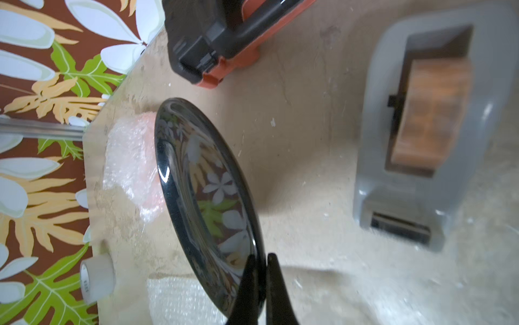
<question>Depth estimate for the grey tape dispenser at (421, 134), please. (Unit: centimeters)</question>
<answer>8 centimeters.</answer>
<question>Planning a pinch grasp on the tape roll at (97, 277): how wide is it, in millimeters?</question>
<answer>83 millimeters.</answer>
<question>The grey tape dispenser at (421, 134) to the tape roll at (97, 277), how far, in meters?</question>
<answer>0.64 meters.</answer>
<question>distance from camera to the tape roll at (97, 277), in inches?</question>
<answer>17 inches.</answer>
